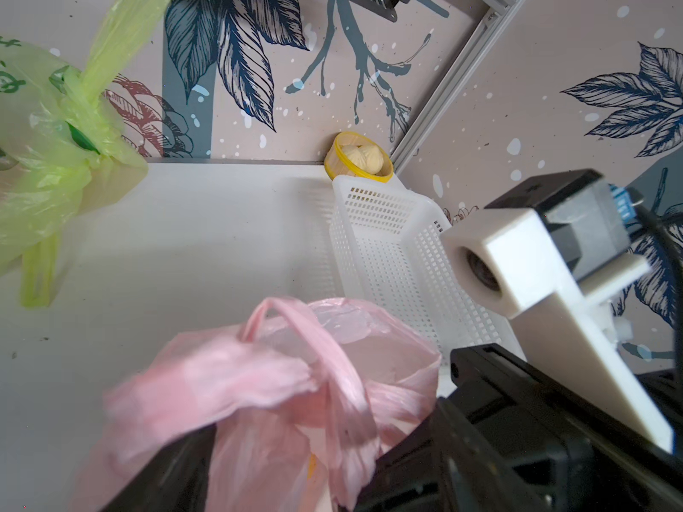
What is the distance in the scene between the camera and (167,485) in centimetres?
6.6

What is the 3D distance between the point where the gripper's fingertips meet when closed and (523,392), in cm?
8.7

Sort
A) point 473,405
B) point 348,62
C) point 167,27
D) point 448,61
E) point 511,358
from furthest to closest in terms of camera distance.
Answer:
1. point 448,61
2. point 348,62
3. point 167,27
4. point 511,358
5. point 473,405

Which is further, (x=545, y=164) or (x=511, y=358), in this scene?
(x=545, y=164)

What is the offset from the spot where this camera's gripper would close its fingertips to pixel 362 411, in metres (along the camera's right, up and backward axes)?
(0.015, -0.008, -0.019)

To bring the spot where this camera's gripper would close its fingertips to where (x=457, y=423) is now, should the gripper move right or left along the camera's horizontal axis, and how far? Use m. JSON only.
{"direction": "right", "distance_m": 0.040}

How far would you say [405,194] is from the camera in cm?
60.1

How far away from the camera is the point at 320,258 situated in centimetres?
52.8

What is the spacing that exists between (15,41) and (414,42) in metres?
0.693

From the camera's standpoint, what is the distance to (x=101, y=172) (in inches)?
10.35

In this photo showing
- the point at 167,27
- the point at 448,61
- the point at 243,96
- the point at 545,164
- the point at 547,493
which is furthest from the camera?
the point at 448,61

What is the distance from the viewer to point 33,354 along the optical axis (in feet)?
0.870

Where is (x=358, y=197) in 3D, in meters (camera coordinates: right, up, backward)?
(0.031, 0.106, -0.560)

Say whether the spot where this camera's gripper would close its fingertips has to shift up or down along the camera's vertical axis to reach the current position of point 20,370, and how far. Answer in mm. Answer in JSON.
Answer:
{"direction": "down", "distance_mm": 55}

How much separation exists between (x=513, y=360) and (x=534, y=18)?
30.75 inches

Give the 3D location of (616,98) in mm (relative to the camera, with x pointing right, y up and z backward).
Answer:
(507, 274, -570)

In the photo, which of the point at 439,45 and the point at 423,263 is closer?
the point at 423,263

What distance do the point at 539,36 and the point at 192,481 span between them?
87.1cm

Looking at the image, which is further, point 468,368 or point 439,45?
point 439,45

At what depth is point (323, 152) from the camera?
0.756 meters

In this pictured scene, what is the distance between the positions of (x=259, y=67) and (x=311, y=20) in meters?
0.120

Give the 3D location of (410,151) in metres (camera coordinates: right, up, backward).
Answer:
(0.207, 0.300, -0.895)

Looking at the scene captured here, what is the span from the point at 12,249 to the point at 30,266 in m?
0.036

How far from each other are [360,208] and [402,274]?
0.507 ft

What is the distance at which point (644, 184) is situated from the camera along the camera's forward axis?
56.7cm

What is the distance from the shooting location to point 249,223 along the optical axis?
49.4 cm

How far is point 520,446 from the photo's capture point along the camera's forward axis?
105 mm
